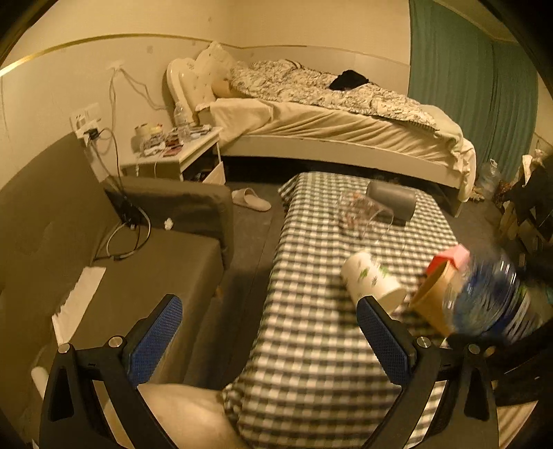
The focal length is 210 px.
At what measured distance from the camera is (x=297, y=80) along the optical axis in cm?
139.7

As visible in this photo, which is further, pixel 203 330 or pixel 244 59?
pixel 244 59

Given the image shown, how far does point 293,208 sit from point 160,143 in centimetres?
80.4

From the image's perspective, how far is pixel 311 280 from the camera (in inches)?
11.88

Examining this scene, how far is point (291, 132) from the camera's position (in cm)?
114.1

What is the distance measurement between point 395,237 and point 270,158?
1390mm

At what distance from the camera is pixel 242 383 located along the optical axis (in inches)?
8.48

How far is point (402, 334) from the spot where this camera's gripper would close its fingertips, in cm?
8.3

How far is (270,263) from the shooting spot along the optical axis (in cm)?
97.5

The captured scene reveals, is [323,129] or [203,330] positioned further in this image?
[323,129]

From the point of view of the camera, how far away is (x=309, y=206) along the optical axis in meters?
0.427

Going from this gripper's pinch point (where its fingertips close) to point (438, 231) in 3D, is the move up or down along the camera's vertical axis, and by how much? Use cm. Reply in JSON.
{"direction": "up", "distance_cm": 4.7}

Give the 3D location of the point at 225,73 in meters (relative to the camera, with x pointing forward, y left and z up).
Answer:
(1.430, 0.379, 1.423)

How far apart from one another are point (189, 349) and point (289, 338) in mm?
398

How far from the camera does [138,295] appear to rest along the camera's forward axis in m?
0.505

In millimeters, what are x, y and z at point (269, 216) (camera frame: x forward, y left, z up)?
(1207, -4, 113)

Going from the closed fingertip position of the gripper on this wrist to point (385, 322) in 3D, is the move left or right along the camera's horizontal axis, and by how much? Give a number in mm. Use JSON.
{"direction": "right", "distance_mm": 54}

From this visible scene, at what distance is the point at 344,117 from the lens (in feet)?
3.329

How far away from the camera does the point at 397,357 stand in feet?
0.208

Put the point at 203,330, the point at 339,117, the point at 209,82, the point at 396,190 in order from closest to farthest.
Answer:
the point at 396,190 → the point at 203,330 → the point at 339,117 → the point at 209,82

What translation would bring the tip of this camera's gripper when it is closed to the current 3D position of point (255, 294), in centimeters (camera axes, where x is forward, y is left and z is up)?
(72.7, 5.5, -20.3)

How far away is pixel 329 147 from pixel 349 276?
1075mm

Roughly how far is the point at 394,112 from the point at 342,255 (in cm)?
113.6

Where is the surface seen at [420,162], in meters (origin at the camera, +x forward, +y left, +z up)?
(1.030, -0.960, 0.468)

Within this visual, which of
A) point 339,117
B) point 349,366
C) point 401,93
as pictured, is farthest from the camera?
point 401,93

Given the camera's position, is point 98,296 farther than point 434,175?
No

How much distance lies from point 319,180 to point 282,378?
1.449 feet
